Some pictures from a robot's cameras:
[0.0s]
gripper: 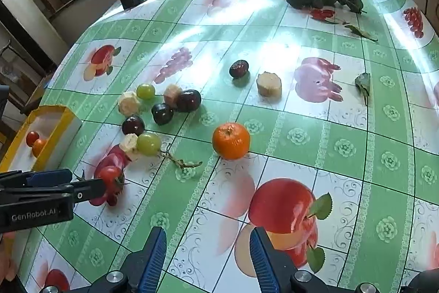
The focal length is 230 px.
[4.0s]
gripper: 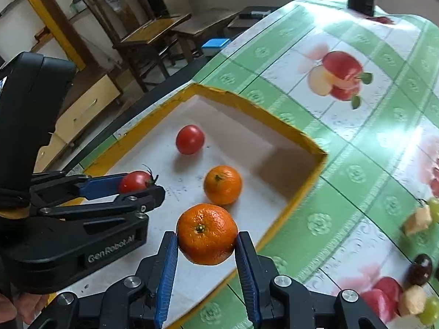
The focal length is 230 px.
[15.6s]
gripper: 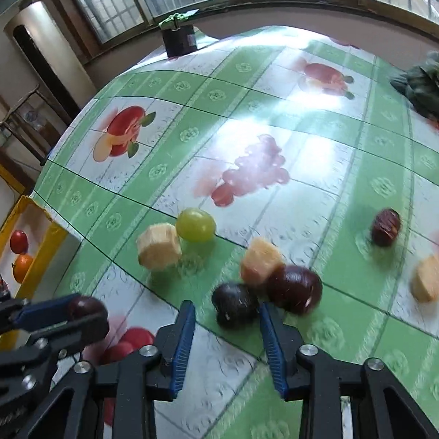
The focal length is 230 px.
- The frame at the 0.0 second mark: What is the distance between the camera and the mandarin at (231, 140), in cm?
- About 20.0 cm.
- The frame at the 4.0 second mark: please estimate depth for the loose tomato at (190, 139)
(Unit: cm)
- Around 23.4 cm.
